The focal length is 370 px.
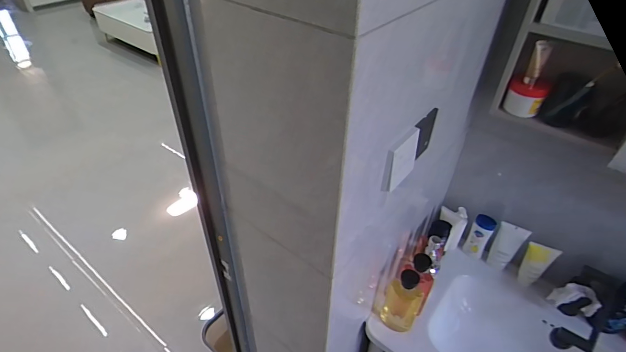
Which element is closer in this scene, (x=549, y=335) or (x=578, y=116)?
(x=578, y=116)

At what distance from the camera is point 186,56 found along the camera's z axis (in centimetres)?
54.8

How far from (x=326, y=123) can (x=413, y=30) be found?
0.515 feet

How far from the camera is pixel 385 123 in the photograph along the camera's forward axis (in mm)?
513

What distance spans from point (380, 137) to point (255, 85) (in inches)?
7.47

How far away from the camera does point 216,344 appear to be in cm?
172.5

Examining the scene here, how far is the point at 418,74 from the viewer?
52.6 centimetres

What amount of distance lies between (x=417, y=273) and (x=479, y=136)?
45.5 centimetres

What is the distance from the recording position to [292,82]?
0.449m

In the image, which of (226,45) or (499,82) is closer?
(226,45)

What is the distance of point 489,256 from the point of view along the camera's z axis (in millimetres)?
1221

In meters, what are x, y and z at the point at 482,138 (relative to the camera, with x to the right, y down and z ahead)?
(0.499, -0.109, 1.079)

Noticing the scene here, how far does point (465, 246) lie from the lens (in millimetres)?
1237

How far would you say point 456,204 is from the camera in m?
1.182

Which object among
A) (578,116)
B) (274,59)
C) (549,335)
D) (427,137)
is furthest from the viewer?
(549,335)

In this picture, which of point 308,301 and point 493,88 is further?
point 493,88

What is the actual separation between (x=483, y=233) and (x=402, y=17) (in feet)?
3.147

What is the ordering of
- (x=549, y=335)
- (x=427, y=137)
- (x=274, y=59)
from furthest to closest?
1. (x=549, y=335)
2. (x=427, y=137)
3. (x=274, y=59)

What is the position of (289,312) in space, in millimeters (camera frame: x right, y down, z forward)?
(-55, 322, 867)

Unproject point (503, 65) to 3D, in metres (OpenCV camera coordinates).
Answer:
(0.436, -0.252, 0.840)

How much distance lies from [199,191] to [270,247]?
7.50 inches

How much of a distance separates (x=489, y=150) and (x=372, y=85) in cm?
82.3

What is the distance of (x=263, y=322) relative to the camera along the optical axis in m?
1.014
